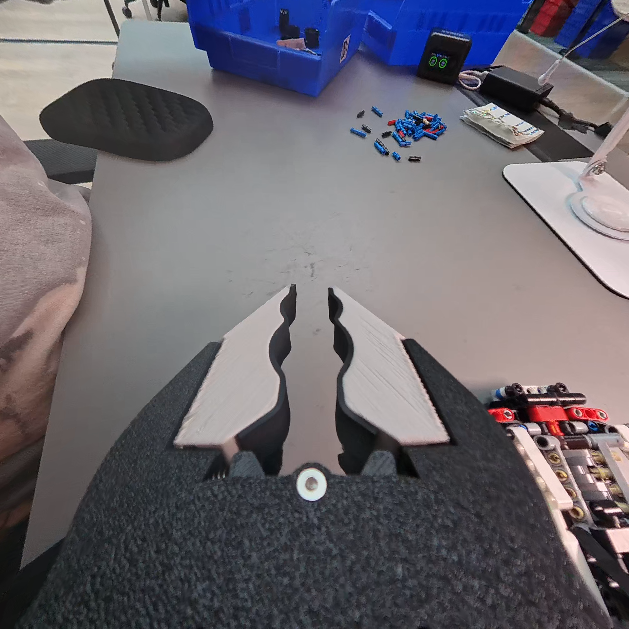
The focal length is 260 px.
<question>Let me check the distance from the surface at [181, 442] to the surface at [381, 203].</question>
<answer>30.4 cm</answer>
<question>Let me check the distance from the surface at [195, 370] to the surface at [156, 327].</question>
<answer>14.3 cm</answer>
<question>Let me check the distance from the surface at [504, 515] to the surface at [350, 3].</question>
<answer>59.4 cm</answer>
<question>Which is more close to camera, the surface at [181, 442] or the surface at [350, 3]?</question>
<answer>the surface at [181, 442]</answer>
